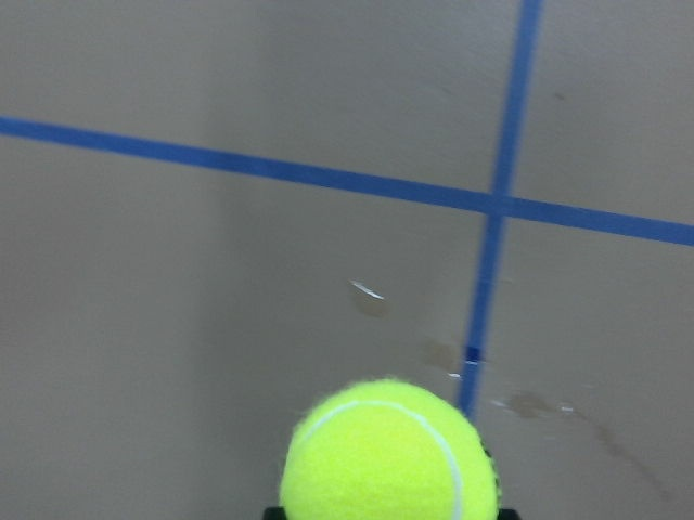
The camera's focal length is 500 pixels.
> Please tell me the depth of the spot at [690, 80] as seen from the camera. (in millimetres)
about 241mm
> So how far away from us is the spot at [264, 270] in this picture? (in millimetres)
about 273mm
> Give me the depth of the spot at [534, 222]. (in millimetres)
about 256mm
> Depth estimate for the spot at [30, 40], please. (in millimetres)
about 272mm
